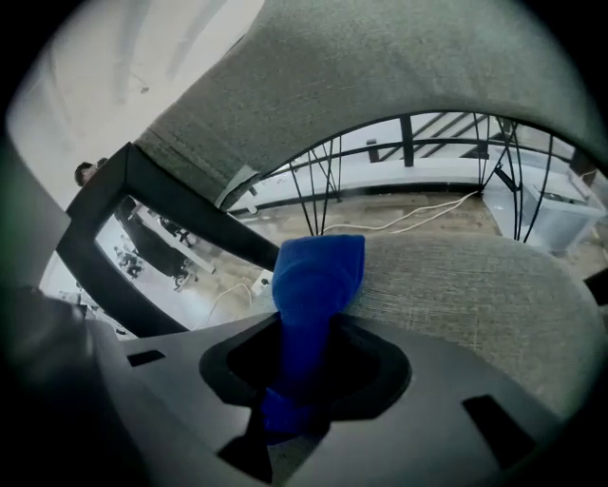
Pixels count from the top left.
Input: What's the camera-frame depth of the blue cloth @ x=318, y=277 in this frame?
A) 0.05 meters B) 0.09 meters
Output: B
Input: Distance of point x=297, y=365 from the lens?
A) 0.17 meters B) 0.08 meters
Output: B
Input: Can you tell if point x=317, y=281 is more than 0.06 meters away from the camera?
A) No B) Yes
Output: B
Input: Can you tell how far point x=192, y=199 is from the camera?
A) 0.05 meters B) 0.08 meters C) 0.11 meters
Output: C
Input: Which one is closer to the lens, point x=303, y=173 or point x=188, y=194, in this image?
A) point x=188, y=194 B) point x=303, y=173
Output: A
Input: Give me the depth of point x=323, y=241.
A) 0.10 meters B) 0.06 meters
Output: A
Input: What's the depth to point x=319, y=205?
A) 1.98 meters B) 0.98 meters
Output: B
